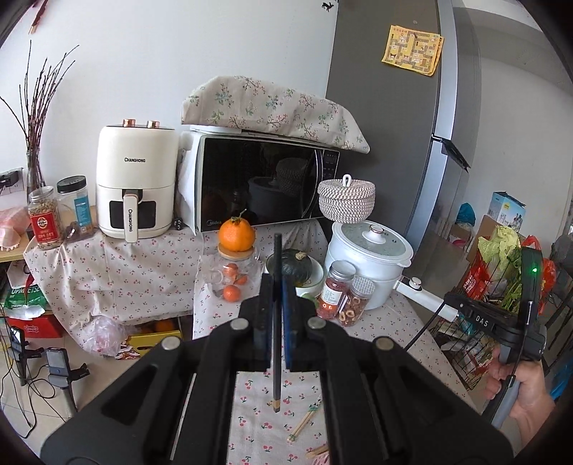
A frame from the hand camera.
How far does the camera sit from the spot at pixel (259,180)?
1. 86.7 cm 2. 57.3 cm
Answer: 2
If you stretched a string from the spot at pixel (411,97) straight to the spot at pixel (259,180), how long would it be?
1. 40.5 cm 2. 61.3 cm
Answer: 2
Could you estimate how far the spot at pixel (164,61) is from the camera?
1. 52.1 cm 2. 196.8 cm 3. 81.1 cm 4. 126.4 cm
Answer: 1
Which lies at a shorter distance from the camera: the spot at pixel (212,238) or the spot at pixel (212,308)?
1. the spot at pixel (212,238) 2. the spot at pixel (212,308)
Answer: 2
